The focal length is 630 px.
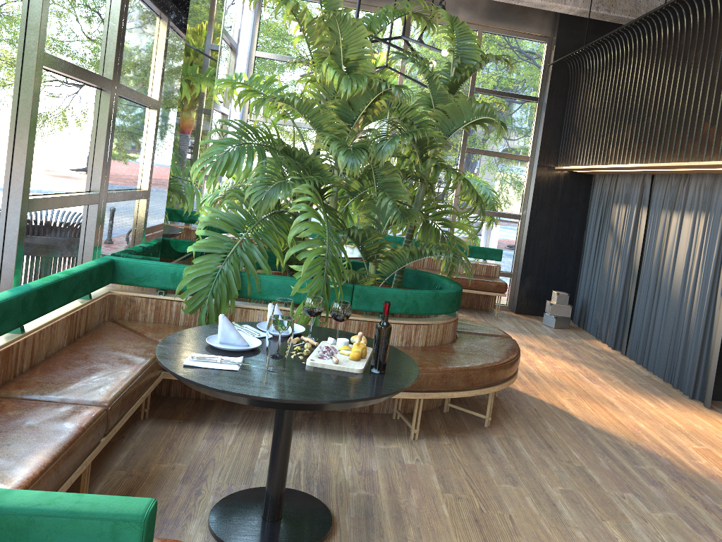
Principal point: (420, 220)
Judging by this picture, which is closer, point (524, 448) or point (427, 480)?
point (427, 480)

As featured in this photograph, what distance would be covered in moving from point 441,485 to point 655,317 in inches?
152

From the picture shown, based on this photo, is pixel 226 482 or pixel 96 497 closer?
pixel 96 497

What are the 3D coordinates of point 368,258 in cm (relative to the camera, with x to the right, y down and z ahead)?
(-39, 28, 467)

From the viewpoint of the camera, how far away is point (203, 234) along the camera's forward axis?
3877 millimetres

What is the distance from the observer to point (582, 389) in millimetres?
5413

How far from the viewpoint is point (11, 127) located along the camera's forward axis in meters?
2.86

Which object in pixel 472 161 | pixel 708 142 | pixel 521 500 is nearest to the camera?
pixel 521 500

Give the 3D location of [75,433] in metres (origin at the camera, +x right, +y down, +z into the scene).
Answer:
(-1.27, 0.78, 2.30)

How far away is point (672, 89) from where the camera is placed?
5.74m

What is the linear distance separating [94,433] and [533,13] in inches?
296

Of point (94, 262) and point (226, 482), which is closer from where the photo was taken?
point (226, 482)

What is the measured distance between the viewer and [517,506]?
3.19 metres

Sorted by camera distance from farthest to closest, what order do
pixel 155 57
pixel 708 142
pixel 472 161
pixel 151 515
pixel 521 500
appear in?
pixel 472 161 → pixel 708 142 → pixel 155 57 → pixel 521 500 → pixel 151 515

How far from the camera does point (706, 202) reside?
227 inches

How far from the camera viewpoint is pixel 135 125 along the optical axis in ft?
12.9

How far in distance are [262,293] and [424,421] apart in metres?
1.36

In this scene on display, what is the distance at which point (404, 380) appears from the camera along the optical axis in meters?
2.56

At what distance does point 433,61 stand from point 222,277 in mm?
2818

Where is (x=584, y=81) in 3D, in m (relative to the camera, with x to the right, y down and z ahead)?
(2.07, -1.76, 7.91)

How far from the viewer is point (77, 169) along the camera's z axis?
11.9 ft

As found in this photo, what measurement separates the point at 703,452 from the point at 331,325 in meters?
2.69

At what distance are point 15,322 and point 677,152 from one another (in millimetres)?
5065
